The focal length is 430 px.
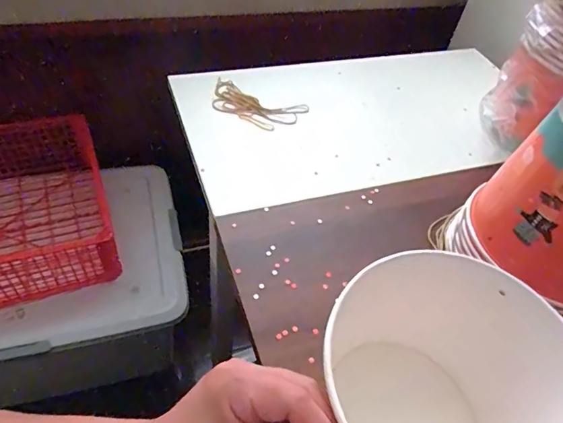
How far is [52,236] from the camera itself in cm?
94.2

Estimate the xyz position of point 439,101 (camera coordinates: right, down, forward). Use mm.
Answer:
(253, -176, 694)

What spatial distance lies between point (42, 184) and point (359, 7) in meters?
0.853

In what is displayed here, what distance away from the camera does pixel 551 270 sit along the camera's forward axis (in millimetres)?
370

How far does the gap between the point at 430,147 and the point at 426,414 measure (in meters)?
0.368

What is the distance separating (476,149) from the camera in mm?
616

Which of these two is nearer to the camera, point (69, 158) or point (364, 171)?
point (364, 171)

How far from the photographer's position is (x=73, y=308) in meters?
0.830

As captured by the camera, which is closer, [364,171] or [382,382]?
[382,382]

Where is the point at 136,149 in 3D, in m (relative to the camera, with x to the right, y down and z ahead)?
(-0.340, -0.144, 1.017)

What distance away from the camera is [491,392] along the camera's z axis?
0.338m

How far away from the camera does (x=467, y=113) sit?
676mm

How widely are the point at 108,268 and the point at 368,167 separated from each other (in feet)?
1.886

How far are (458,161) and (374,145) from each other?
4.62 inches

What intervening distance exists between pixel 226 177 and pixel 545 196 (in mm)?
384

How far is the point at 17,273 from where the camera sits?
0.800m

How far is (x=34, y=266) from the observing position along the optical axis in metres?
0.810

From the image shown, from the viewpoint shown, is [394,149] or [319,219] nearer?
[319,219]

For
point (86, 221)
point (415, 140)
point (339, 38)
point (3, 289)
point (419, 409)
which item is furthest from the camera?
point (339, 38)

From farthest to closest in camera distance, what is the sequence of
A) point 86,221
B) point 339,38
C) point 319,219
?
point 339,38 → point 86,221 → point 319,219

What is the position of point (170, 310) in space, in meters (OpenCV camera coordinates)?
(-0.212, 0.189, 0.829)

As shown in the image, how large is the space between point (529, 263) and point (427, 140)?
0.279 m

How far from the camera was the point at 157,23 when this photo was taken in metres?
0.839
